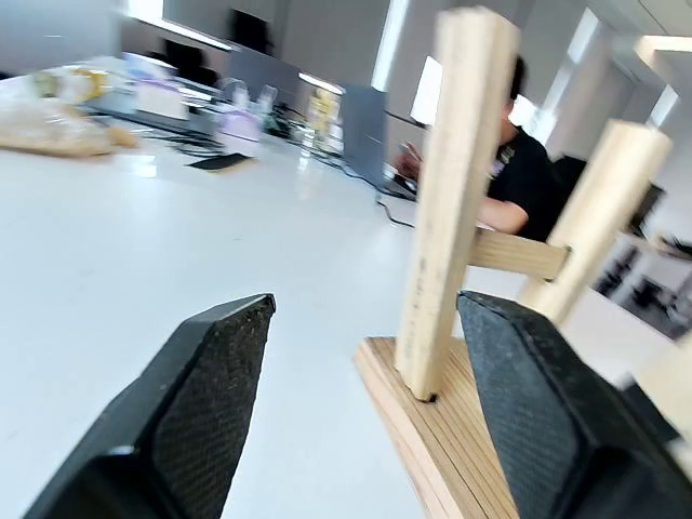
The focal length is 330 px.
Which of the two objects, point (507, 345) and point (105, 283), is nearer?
point (507, 345)

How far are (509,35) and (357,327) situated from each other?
0.771ft

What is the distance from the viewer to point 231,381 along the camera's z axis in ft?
0.240

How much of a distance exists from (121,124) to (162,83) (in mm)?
156

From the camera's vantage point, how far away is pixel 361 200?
756 mm

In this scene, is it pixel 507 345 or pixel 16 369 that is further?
pixel 16 369

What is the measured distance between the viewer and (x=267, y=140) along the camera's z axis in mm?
1014

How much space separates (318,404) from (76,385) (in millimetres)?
135

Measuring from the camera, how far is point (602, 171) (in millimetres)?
240

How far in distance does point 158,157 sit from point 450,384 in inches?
22.19

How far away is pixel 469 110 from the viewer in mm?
159

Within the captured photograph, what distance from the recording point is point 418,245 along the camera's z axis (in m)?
0.203

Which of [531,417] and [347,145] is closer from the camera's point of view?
[531,417]

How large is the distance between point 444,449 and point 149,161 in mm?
563

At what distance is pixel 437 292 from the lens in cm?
19.5

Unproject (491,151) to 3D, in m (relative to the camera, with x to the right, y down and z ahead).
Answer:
(0.069, -0.066, 0.169)

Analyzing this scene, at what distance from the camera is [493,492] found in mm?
180

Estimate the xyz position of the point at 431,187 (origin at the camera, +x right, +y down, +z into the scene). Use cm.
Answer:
(4.3, -5.3, 18.7)

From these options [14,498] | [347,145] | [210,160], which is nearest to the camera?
[14,498]

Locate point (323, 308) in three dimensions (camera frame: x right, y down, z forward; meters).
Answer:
(-0.033, 0.027, 0.320)

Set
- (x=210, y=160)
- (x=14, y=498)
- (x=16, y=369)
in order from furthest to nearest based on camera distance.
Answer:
(x=210, y=160) > (x=16, y=369) > (x=14, y=498)

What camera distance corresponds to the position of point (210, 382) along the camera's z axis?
0.064 meters

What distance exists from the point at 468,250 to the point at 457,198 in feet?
0.109
